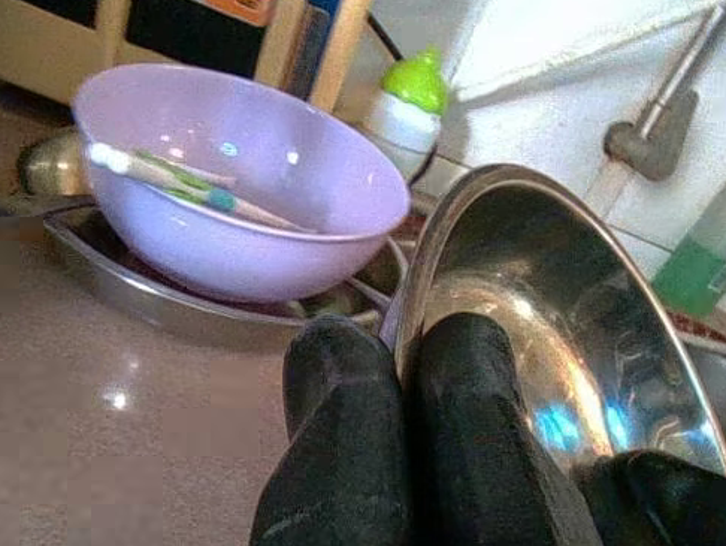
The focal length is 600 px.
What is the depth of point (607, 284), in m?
0.197
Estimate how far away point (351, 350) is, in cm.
8.9
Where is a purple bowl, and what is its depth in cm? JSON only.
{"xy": [229, 168], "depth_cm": 30.0}
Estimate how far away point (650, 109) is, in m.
0.483
